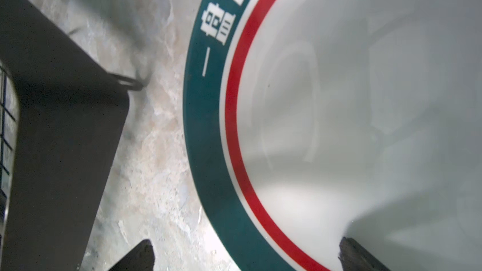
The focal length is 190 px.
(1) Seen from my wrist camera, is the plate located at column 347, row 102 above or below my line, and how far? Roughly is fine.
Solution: up by 61 mm
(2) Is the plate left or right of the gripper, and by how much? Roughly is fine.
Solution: right by 50 mm
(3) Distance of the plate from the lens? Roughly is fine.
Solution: 93 mm
